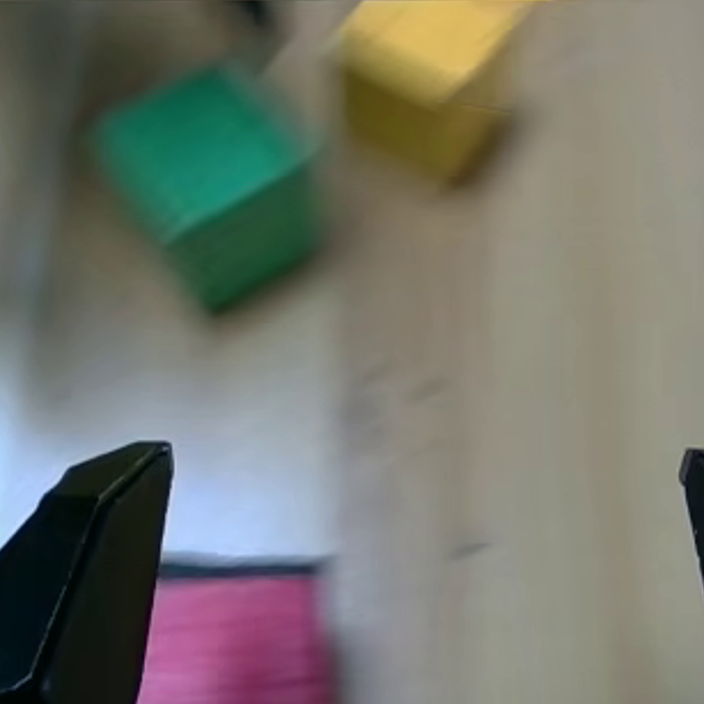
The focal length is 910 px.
How wide is the scuffed yellow block at <423, 65>, so I know how far to open the claw? In mm, please.
Answer: 45 mm
Where along the depth axis is the scuffed yellow block at <423, 65>, counting from the camera? In mm, please.
Answer: 221 mm
Quick check: how far is the scuffed yellow block at <423, 65> from the green block at <209, 163>? In mm, please.
Answer: 59 mm
